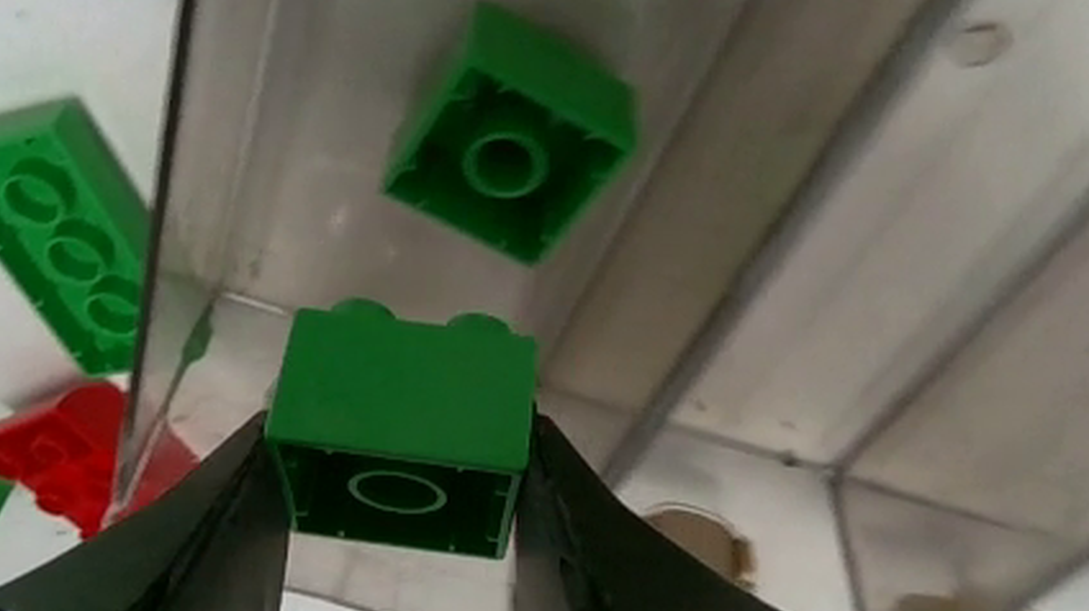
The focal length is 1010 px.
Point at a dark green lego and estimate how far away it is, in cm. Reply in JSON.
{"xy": [399, 427], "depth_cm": 12.9}
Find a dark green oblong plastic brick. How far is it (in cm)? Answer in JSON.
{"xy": [32, 175], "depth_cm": 19.9}
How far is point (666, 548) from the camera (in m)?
0.09
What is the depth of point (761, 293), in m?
0.21
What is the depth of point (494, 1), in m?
0.17
